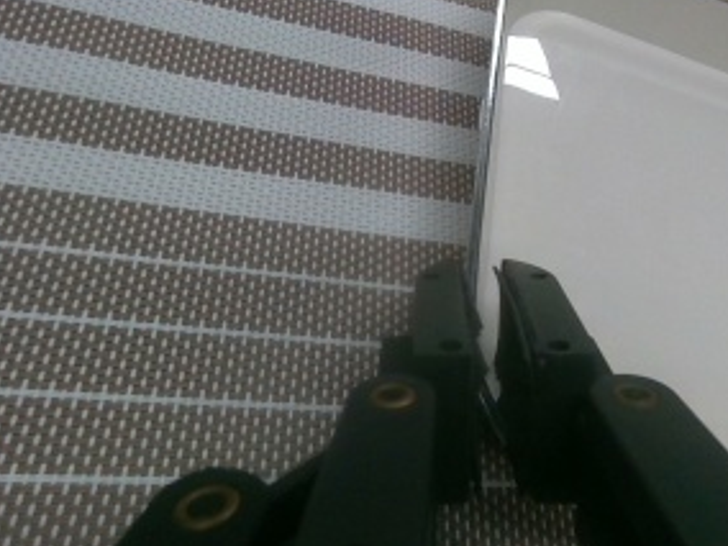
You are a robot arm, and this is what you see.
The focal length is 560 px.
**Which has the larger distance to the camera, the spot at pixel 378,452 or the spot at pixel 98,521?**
The spot at pixel 98,521.

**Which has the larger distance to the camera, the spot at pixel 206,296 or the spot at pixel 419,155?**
The spot at pixel 419,155.

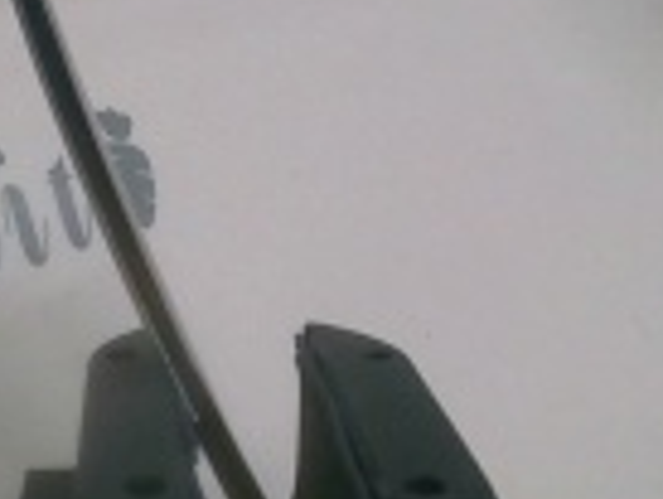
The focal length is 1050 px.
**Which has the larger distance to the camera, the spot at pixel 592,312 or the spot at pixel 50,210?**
The spot at pixel 592,312.

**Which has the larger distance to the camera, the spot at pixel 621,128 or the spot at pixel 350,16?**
The spot at pixel 621,128.

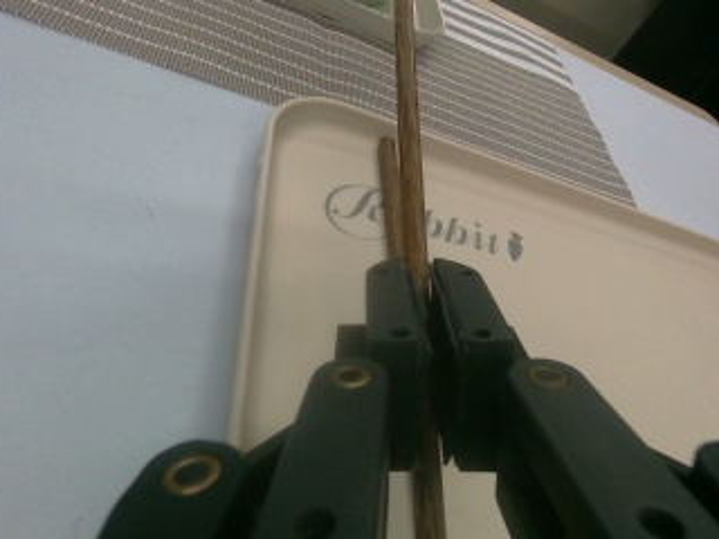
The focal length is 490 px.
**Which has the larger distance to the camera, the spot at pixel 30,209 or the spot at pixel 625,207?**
The spot at pixel 625,207.

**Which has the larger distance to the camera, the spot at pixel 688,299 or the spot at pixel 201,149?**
The spot at pixel 688,299.

